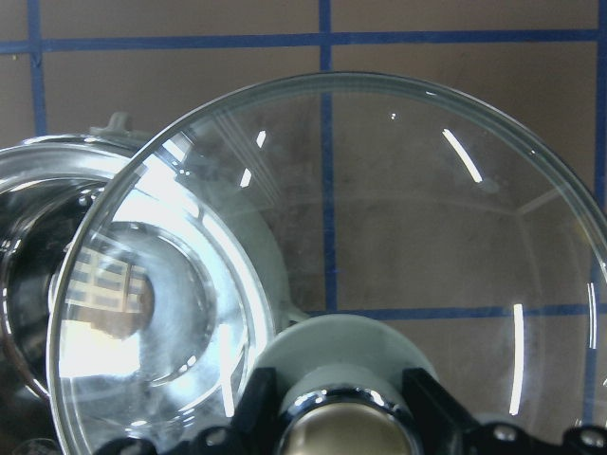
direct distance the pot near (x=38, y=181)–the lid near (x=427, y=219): 27.8 cm
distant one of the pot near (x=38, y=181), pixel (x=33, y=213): pixel (x=33, y=213)
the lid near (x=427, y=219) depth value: 35.5 cm
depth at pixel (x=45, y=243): 34.1 cm
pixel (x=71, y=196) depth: 31.9 cm
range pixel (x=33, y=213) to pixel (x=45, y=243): 3.1 cm
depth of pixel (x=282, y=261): 33.6 cm
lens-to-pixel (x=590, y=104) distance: 37.4 cm
